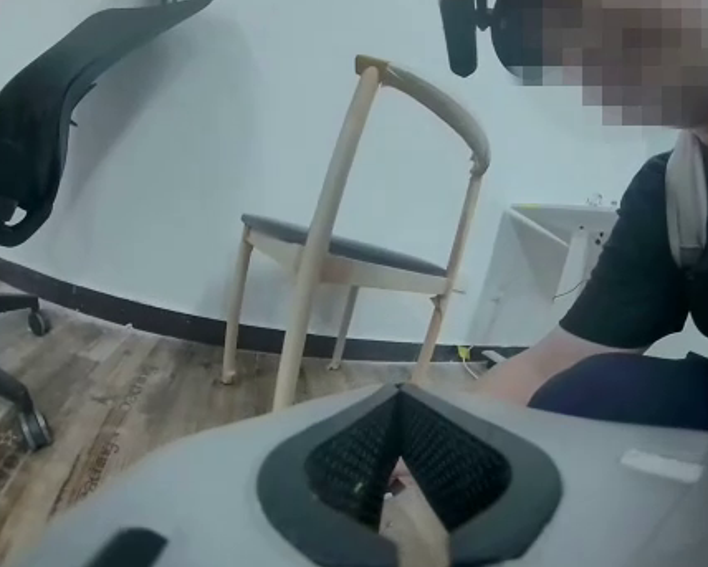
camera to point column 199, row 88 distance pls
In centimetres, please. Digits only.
55.6

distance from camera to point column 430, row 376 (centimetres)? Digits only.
93.6

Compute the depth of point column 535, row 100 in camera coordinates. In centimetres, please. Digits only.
84.9

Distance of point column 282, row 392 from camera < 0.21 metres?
no

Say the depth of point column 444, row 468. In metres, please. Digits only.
0.077

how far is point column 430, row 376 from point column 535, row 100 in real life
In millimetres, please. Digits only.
1408

